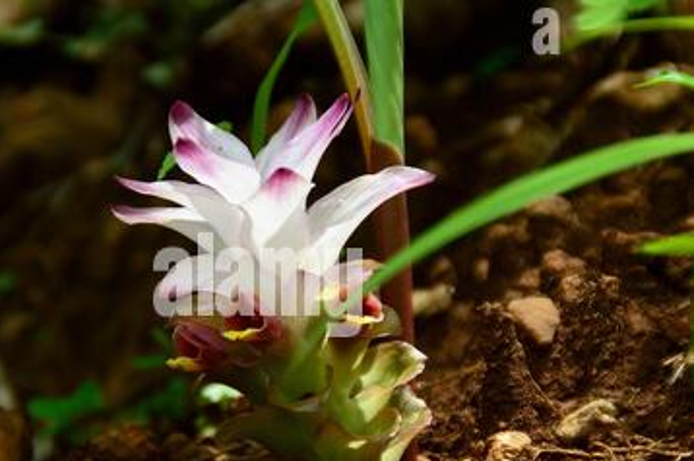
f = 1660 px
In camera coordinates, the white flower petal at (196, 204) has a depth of 581 millimetres.
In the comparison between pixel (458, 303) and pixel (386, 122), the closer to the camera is pixel (386, 122).
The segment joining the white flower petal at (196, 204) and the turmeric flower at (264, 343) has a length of 54 millimetres.
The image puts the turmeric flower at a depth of 581 millimetres.
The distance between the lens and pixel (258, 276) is 582 millimetres.
